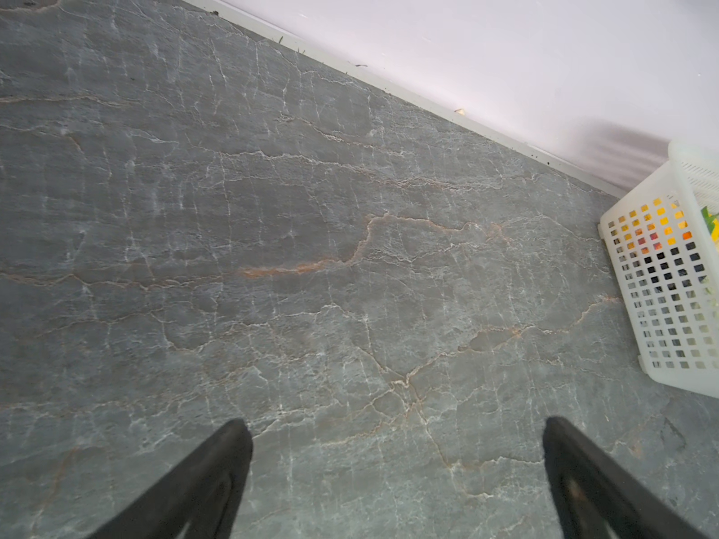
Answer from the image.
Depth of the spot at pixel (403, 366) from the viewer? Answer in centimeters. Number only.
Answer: 22.7
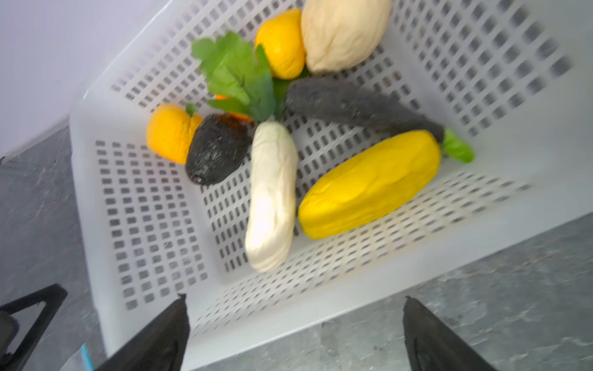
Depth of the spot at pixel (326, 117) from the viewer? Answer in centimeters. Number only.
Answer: 21.4
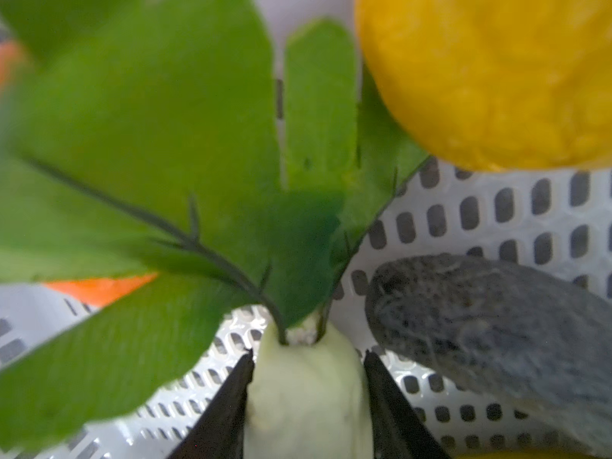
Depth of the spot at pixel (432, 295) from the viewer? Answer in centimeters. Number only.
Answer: 5.9
